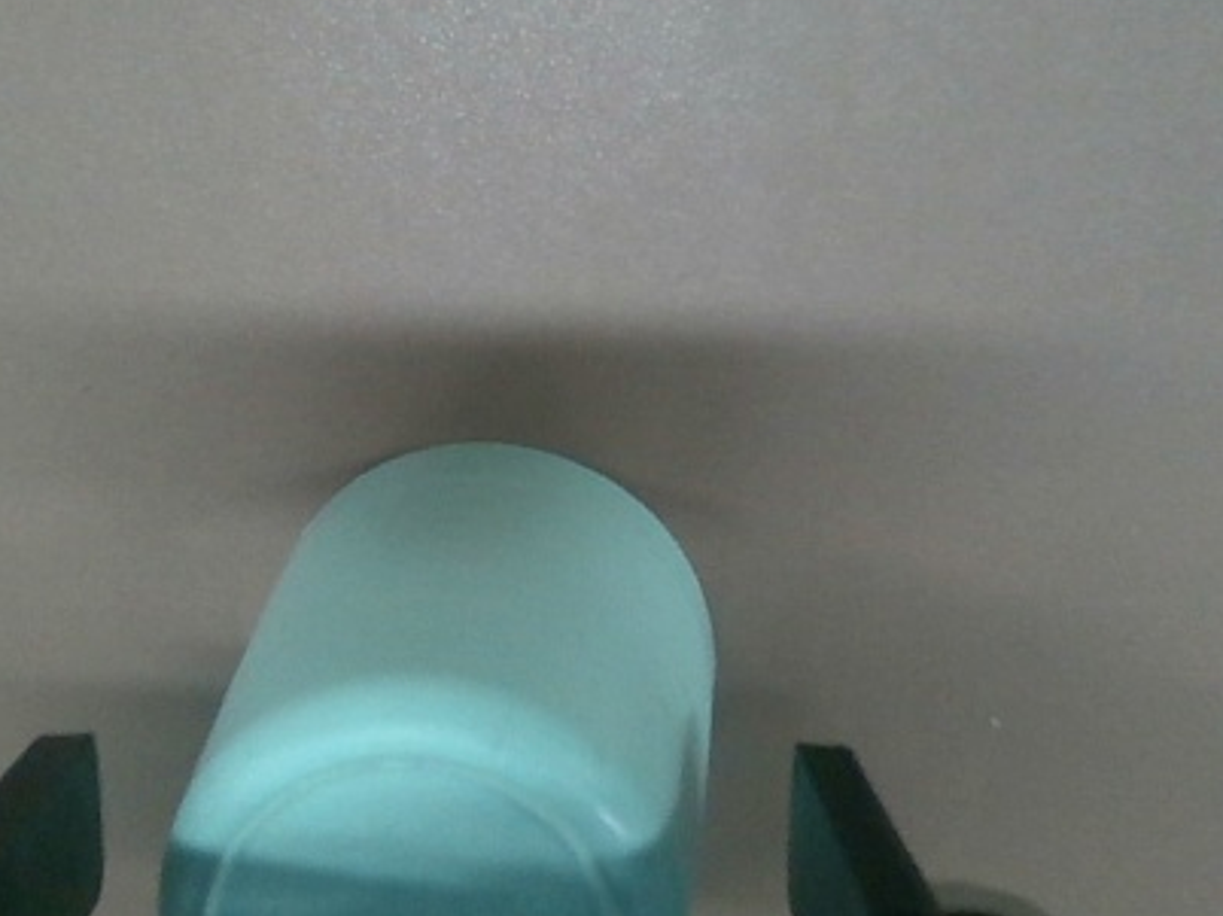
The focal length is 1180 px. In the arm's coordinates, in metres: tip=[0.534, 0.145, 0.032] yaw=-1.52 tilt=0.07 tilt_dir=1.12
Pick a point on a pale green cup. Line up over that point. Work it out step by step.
Pale green cup: at (451, 780)
Where the gripper would land: (456, 774)
Offset right in the image ≈ 0.006 m
Offset up in the image ≈ 0.021 m
Image right, in the arm's axes = (cos(yaw), sin(yaw)) = (cos(-1.52), sin(-1.52)) = (0.051, -0.999)
Image up, in the arm's axes = (-sin(yaw), cos(yaw)) = (0.999, 0.051)
Move = offset right × image right + offset up × image up = 0.006 × (0.051, -0.999) + 0.021 × (0.999, 0.051) = (0.021, -0.005) m
New position = tip + move = (0.534, 0.145) + (0.021, -0.005) = (0.555, 0.140) m
Length of the move = √(0.021² + (-0.005)²) = 0.022 m
Lined up before moving (within 0.02 m)? 0.022 ≥ 0.02, so no
